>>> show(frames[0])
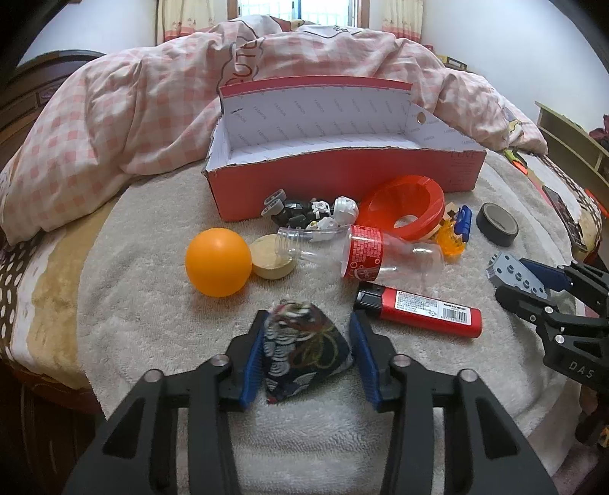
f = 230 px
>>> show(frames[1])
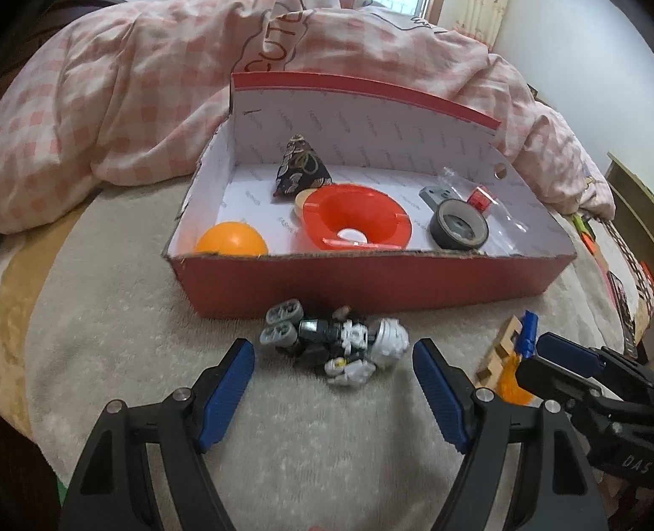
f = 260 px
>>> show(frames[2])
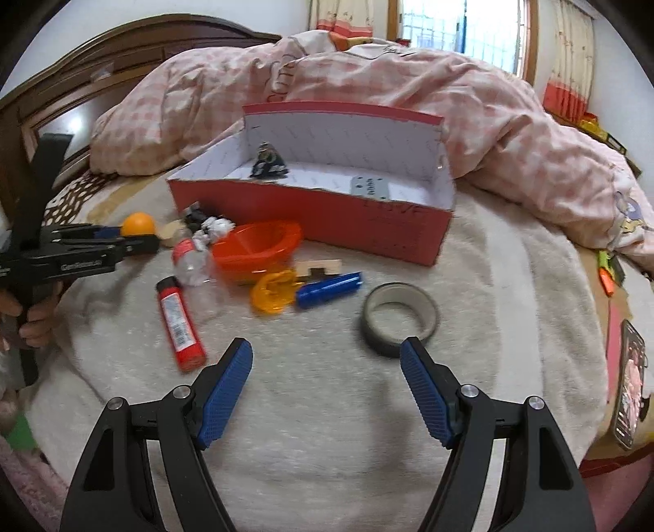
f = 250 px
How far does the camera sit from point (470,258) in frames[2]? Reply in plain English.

It's 20cm away.

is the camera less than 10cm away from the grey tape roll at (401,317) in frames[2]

No.

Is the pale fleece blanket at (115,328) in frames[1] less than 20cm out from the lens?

Yes.

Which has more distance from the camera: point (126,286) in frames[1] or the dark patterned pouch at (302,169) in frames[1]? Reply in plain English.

The dark patterned pouch at (302,169) in frames[1] is the more distant one.

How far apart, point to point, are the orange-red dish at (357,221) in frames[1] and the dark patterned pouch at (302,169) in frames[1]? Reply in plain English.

~6cm

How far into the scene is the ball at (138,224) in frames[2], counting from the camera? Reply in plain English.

About 19cm.

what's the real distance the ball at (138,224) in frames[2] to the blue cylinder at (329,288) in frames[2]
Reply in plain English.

They're about 19cm apart.

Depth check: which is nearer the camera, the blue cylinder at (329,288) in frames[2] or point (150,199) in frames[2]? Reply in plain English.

That's the blue cylinder at (329,288) in frames[2].

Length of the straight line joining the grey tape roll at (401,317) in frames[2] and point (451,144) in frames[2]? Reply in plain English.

They're about 23cm apart.

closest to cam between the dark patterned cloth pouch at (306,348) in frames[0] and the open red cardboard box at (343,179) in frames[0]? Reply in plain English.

The dark patterned cloth pouch is closer.

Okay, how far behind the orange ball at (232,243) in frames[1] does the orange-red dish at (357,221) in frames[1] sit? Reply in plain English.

It's 6cm farther away.

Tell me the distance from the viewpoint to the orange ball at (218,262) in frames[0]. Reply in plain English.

Depth: 11cm.

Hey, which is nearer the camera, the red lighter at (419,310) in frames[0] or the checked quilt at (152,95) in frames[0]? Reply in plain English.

The red lighter is closer to the camera.

